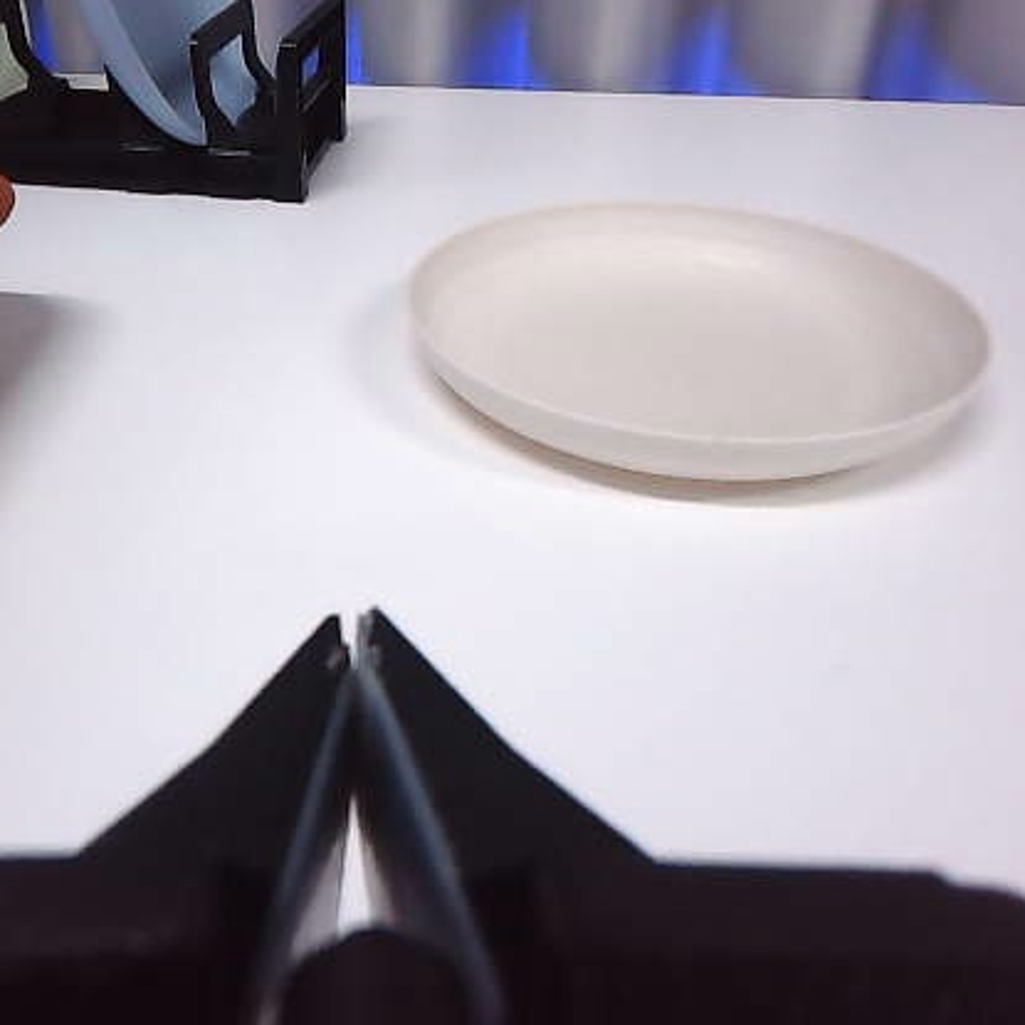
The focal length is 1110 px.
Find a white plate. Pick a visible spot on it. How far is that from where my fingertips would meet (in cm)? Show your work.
Where the fingertips would meet: at (364, 696), depth ≈ 12.3 cm
White plate: at (700, 334), depth ≈ 42.9 cm
Forward = object depth - fingertip depth = 42.9 - 12.3 = 30.6 cm
Right of the fingertips ≈ 13.2 cm
Down from the fingertips ≈ -6.6 cm
Straight-line distance = √(forward² + right² + down²) = √(30.6² + 13.2² + (-6.6)²) = 34.0 cm
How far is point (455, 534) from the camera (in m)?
0.333
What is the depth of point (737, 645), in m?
0.290
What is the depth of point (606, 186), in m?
0.592
